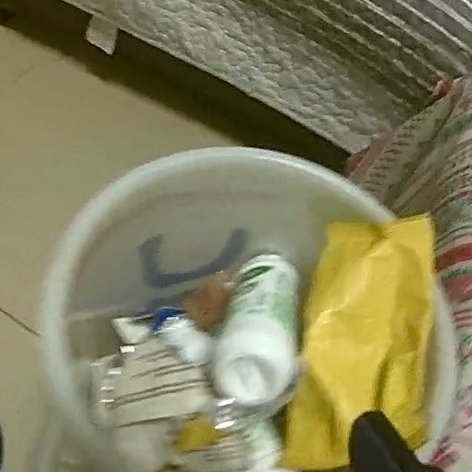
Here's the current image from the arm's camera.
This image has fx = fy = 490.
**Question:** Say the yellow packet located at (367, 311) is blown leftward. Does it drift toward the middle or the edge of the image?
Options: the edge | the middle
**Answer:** the middle

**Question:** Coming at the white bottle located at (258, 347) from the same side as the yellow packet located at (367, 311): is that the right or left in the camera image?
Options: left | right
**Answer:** right

